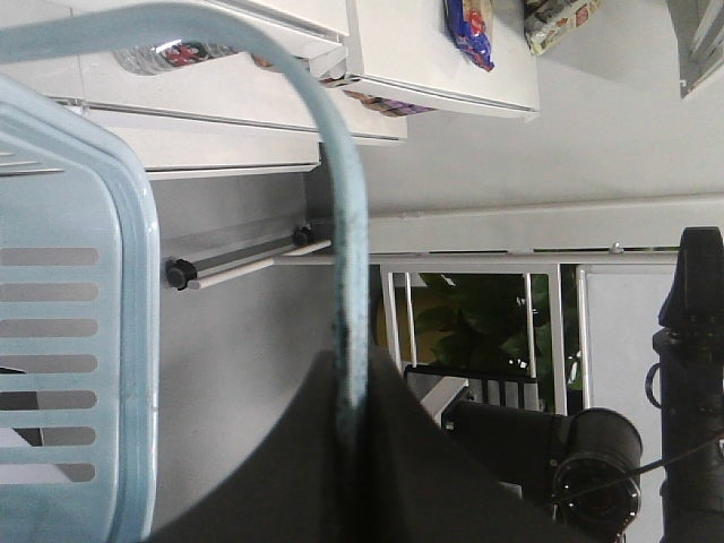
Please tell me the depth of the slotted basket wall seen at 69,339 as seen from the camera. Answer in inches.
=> 10.9 inches
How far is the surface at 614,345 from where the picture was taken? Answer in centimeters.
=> 110.3 centimeters
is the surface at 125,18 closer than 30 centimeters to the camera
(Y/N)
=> Y
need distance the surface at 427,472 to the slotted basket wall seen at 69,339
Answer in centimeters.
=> 25.1 centimeters
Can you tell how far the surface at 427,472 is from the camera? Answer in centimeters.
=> 7.4 centimeters
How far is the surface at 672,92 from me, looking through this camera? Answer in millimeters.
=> 1292 millimeters
